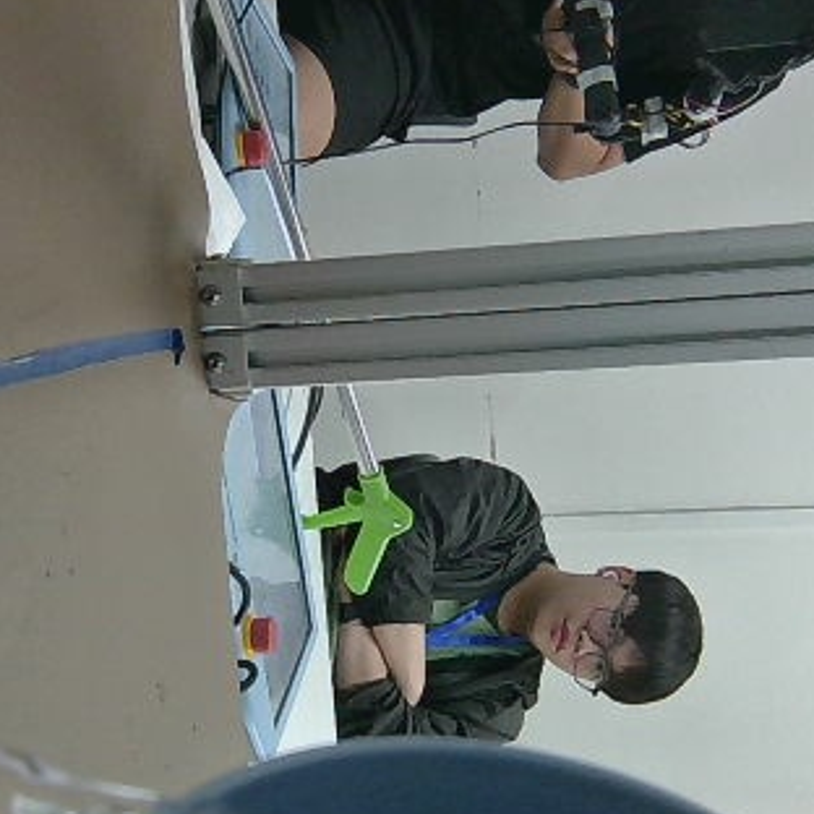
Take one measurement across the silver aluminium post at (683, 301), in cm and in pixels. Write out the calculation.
Physical size ≈ 5.8 cm
Edges: (679, 234), (687, 361)
Apparent size = sqrt((687 - 679)^2 + (361 - 234)^2) = 127 px
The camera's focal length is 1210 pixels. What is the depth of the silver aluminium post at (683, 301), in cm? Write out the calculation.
Depth = focal length * physical size / apparent size = 1210 * 5.8 / 127 = 55.3 cm
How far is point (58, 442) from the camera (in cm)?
43.9
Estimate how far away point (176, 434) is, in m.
0.57
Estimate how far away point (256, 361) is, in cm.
59.6
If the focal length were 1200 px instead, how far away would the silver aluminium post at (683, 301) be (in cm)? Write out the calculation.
Depth = focal length * physical size / apparent size = 1200 * 5.8 / 127 = 54.8 cm
